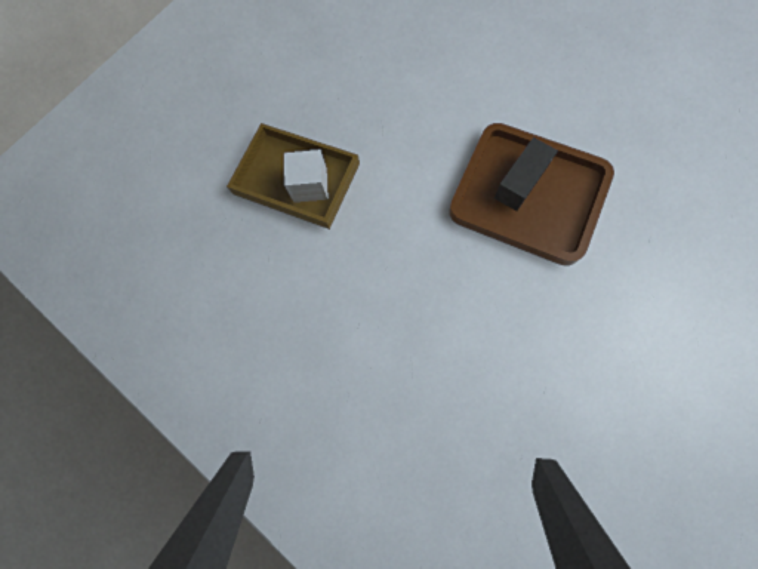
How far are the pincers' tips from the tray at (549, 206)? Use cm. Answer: 33.5 cm
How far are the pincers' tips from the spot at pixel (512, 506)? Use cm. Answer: 26.9 cm
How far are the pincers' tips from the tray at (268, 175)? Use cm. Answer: 35.3 cm
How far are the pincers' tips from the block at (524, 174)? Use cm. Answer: 31.7 cm
